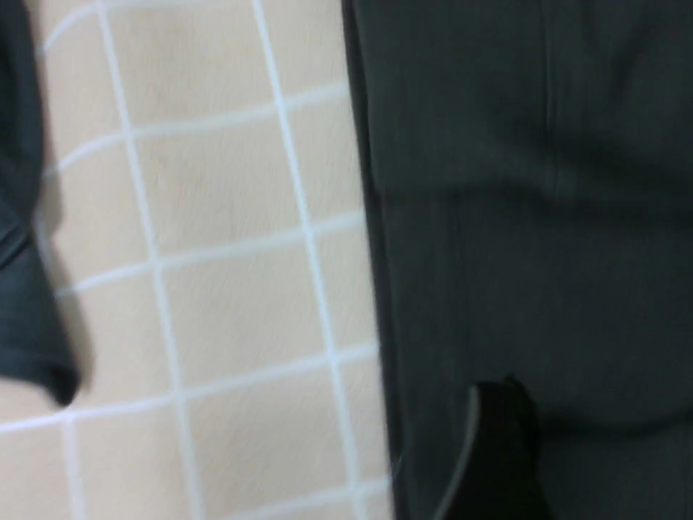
* **the surface at <333, 424> depth from viewpoint:** 0.193 metres
* **camera range to the surface at <219, 173>:** 0.201 metres
* **sensor-to-surface at <354, 40> distance:** 0.194 metres
* **camera-to-surface at <297, 152> distance:** 0.197 metres
* **depth to the surface at <208, 254>:** 0.199 metres
